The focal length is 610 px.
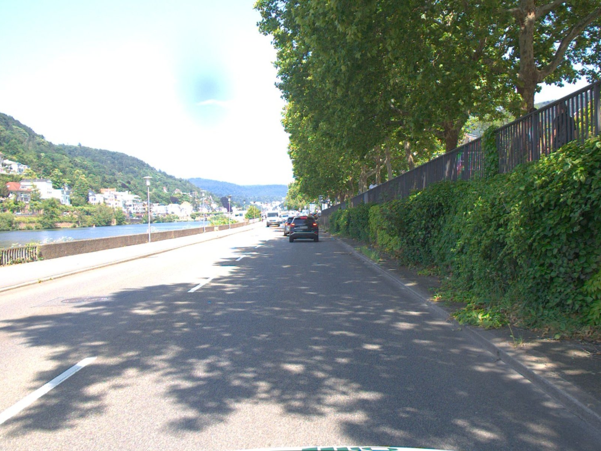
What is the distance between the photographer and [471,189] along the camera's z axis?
11.2 metres

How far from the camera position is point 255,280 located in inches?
580

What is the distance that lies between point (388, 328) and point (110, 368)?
380cm

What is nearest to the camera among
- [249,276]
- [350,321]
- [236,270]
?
[350,321]

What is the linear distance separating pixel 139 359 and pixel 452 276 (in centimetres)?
813

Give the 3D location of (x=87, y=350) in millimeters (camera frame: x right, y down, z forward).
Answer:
(-2431, 1367, 7015)

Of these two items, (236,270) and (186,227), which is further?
(186,227)

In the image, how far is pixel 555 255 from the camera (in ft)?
24.2

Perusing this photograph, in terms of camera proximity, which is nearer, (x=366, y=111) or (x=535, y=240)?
(x=535, y=240)

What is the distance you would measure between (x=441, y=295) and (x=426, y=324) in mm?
1868

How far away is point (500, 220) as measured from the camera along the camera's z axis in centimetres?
828

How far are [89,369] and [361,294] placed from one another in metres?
6.64

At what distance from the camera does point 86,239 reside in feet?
94.2

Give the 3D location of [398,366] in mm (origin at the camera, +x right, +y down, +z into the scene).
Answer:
(1028, 1404, 6323)

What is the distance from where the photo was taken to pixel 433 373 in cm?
598

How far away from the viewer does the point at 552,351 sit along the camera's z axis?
618cm

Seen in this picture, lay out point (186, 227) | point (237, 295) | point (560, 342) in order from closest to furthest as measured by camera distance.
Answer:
point (560, 342) → point (237, 295) → point (186, 227)

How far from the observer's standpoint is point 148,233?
149 feet

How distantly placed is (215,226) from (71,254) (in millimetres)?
42670

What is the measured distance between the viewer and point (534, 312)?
764cm

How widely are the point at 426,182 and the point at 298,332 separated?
10.8 meters

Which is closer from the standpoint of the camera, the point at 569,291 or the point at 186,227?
the point at 569,291

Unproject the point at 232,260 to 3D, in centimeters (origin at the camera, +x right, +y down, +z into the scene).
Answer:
(-242, 118, 2174)
